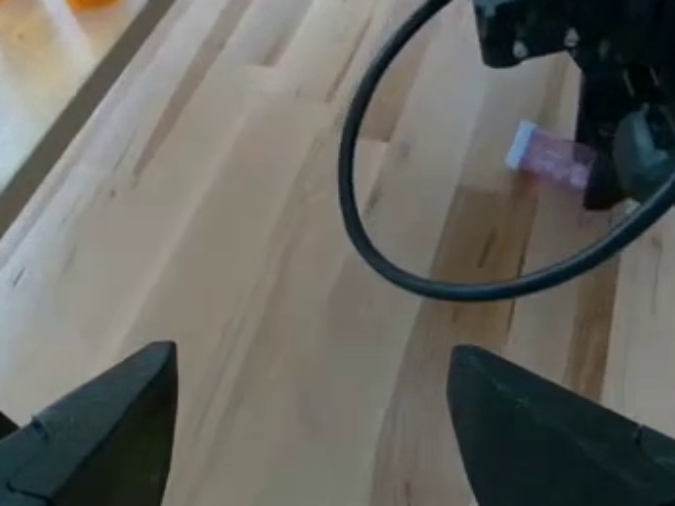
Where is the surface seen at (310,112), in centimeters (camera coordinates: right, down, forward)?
(-1.8, -8.8, 39.9)

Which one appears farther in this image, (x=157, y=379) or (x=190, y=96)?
(x=190, y=96)

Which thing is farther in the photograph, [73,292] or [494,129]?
[494,129]

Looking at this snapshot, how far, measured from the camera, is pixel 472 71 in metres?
0.415

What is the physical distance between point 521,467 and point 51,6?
226 mm

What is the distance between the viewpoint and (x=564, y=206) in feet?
1.165

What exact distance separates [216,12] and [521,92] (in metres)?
0.221

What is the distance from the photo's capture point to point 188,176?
0.371 m

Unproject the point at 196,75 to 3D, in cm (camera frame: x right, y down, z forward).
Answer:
(-9.5, -12.0, 42.0)

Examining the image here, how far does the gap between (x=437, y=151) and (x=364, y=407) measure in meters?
0.162

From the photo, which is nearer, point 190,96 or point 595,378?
point 595,378

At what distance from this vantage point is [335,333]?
315mm

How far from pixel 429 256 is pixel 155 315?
0.146 metres

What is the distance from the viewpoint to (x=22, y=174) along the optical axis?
0.606 ft

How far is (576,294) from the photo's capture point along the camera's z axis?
32.5cm

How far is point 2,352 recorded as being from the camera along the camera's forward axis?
0.308m

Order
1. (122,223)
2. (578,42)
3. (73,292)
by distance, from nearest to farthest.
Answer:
(578,42), (73,292), (122,223)

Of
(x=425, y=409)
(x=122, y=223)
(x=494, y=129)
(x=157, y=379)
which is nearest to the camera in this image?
(x=157, y=379)

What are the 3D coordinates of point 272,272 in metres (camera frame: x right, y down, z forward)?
(-0.035, 0.010, 0.334)

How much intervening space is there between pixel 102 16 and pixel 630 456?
21.9cm

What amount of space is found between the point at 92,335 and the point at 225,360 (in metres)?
0.072

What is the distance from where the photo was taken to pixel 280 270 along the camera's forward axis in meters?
0.334

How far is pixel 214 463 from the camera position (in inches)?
10.97
